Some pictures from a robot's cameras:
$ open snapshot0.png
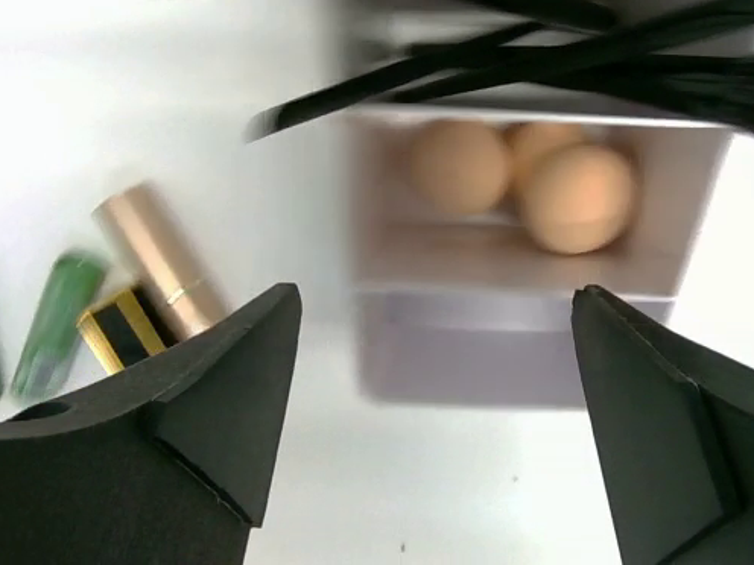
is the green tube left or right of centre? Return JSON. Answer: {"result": "left"}
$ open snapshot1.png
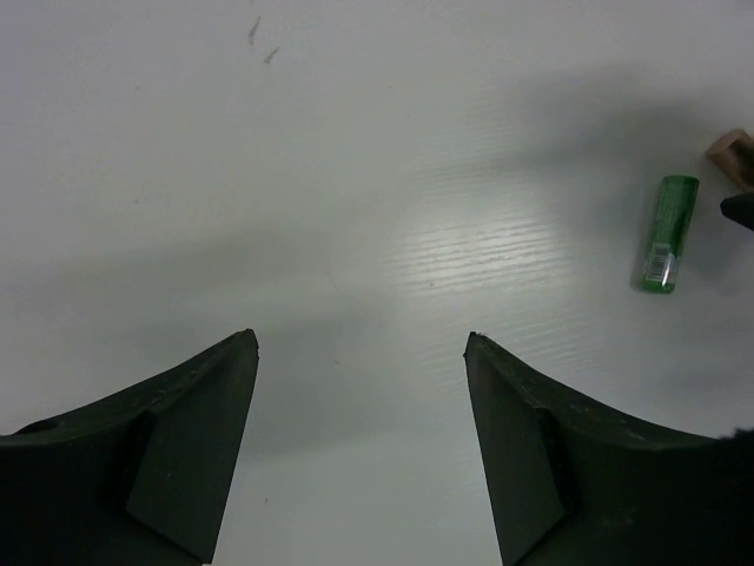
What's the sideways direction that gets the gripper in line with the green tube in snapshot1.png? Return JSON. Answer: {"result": "right"}
